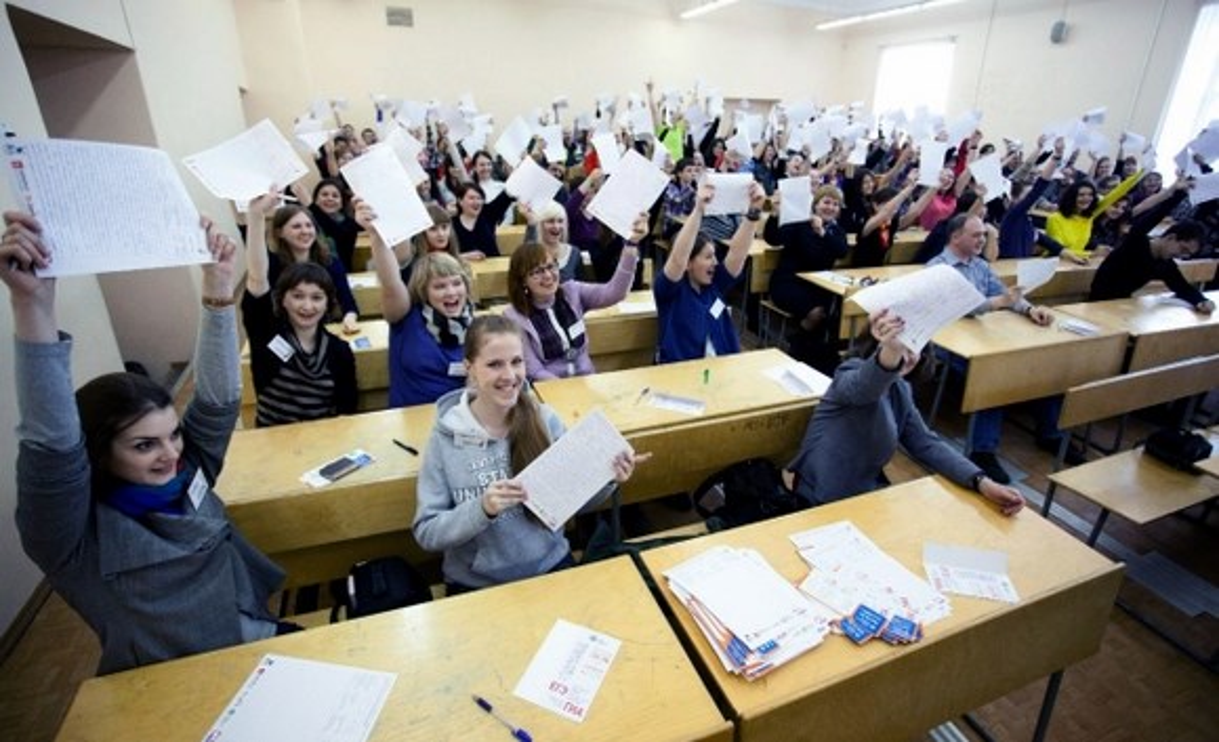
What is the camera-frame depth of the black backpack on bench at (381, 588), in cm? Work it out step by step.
Edge pixels: (329, 615), (431, 590)
Actual size parallel to the image plane: about 29.0 cm
Size in the image = sqrt((431 - 329)^2 + (615 - 590)^2) = 105 px
Focal length: about 580 px
Distance from the camera = focal length * actual size / size in the image = 580 * 29.0 / 105 = 160.2 cm
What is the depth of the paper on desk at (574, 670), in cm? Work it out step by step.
Edge pixels: (587, 627), (546, 710)
Actual size parallel to the image plane: about 18.4 cm
Size in the image = sqrt((587 - 546)^2 + (710 - 627)^2) = 93 px
Distance from the camera = focal length * actual size / size in the image = 580 * 18.4 / 93 = 114.8 cm
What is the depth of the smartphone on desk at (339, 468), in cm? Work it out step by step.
Edge pixels: (321, 477), (365, 456)
Actual size parallel to the image plane: about 15.6 cm
Size in the image = sqrt((365 - 321)^2 + (477 - 456)^2) = 49 px
Distance from the camera = focal length * actual size / size in the image = 580 * 15.6 / 49 = 184.7 cm
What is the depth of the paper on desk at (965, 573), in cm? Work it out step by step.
Edge pixels: (923, 565), (1011, 578)
Actual size parallel to the image plane: about 22.1 cm
Size in the image = sqrt((1011 - 923)^2 + (578 - 565)^2) = 89 px
Distance from the camera = focal length * actual size / size in the image = 580 * 22.1 / 89 = 144.0 cm
